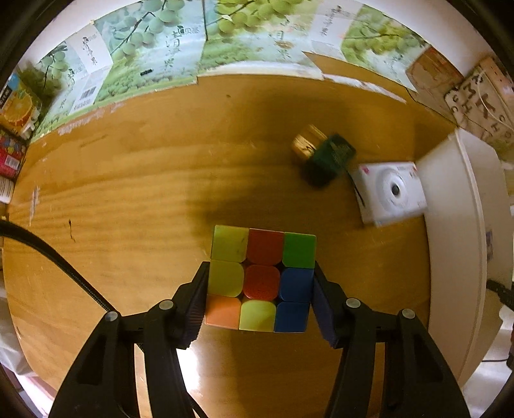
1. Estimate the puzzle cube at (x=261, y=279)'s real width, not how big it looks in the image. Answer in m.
Just about 0.017 metres.
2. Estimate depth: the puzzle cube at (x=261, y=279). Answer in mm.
I'd estimate 94 millimetres.
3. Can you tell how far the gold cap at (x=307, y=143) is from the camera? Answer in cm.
Roughly 14.1 centimetres from the viewpoint.
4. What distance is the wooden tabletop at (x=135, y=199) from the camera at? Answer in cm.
Roughly 15.1 centimetres.
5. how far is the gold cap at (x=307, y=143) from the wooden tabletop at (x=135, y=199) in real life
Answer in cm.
I'd say 15.2 centimetres.
